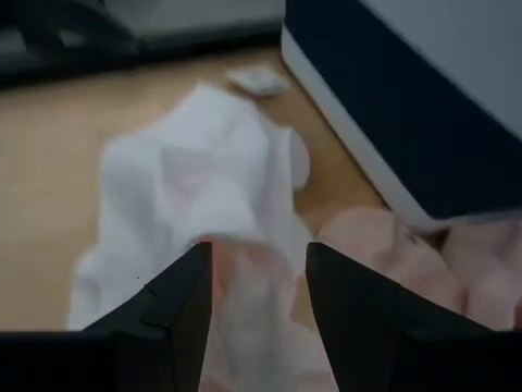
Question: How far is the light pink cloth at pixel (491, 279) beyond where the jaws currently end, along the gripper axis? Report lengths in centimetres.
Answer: 4.1

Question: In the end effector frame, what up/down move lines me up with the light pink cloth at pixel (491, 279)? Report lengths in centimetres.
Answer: 3.3 down

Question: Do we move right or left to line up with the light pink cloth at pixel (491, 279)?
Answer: right

